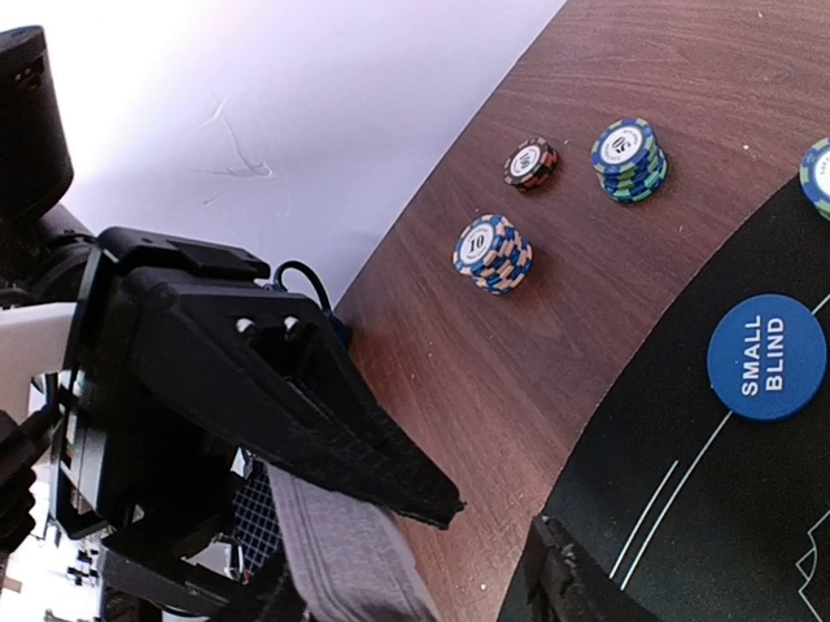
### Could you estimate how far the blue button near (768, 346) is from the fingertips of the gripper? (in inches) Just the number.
5.3

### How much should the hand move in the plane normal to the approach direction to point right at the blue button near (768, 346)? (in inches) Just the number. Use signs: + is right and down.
[4.9, -0.9]

